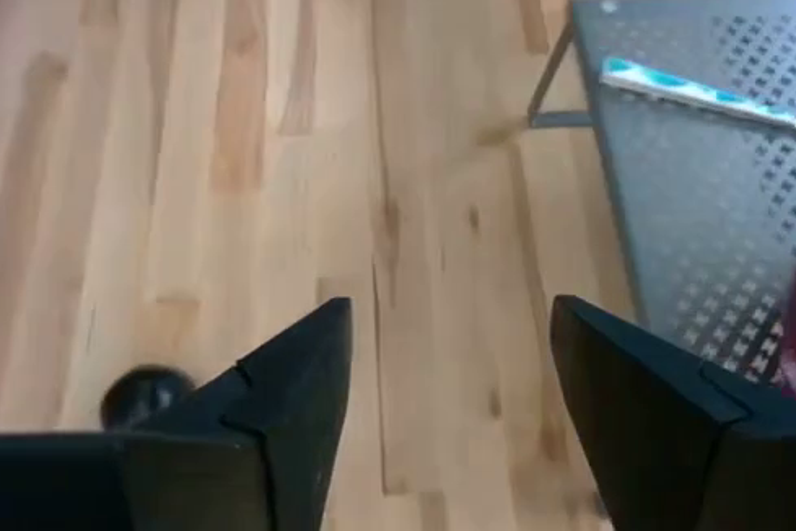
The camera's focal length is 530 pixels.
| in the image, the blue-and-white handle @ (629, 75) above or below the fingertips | above |
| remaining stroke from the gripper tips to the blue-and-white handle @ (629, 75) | 22.8 cm |
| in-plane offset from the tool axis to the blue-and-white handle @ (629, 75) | 11.6 cm to the right, then 3.4 cm up |
